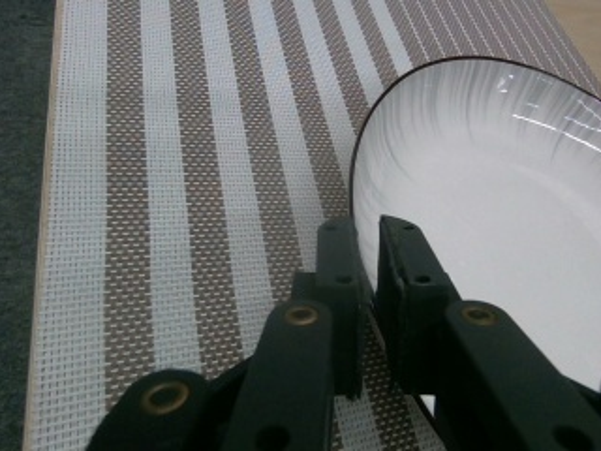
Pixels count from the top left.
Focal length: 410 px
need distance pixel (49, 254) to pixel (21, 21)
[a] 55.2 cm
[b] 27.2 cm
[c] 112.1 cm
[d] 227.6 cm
[c] 112.1 cm
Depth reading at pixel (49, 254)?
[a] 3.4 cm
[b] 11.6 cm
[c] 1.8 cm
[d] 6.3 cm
[b] 11.6 cm
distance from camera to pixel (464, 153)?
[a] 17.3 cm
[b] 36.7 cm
[a] 17.3 cm
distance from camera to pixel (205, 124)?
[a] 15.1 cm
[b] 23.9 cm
[a] 15.1 cm
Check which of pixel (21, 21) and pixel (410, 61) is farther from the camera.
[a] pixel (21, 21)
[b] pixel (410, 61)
[a] pixel (21, 21)
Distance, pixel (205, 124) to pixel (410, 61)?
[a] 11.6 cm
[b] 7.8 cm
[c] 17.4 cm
[a] 11.6 cm
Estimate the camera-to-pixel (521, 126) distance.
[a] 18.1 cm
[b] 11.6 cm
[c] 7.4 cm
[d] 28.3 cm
[a] 18.1 cm
